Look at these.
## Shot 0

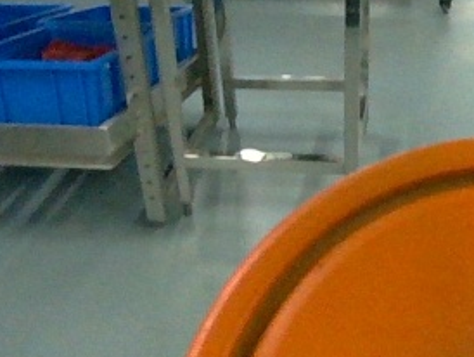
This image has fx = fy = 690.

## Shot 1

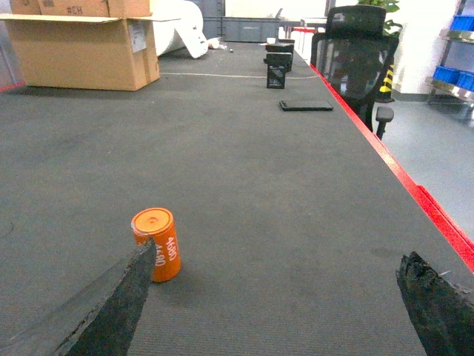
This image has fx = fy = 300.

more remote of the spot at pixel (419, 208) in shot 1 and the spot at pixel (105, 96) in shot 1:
The spot at pixel (105, 96) in shot 1.
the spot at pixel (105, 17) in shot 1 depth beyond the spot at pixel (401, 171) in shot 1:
0.39 meters.
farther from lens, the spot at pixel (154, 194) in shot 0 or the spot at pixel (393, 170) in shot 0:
The spot at pixel (154, 194) in shot 0.
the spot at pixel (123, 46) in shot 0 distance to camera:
1.74 meters.
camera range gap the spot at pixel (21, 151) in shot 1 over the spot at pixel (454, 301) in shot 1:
0.60 meters.
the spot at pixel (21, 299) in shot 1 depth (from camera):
0.34 meters.
